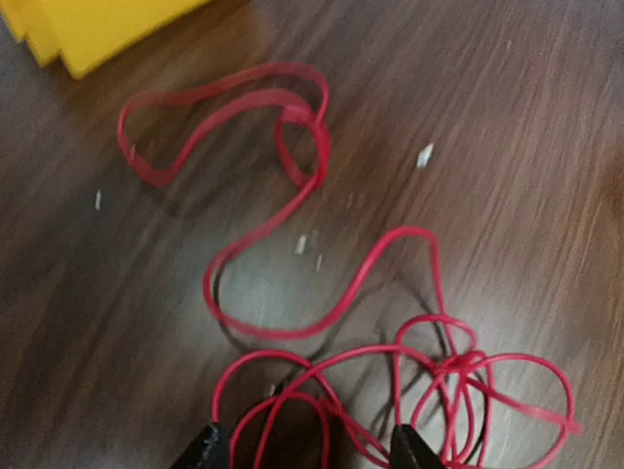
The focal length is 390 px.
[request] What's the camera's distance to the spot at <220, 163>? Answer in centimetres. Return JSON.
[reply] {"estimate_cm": 14}
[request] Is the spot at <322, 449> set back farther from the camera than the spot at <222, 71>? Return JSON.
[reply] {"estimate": false}
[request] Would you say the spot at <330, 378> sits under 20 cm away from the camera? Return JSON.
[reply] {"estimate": true}
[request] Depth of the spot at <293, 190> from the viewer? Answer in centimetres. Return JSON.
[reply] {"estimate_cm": 14}
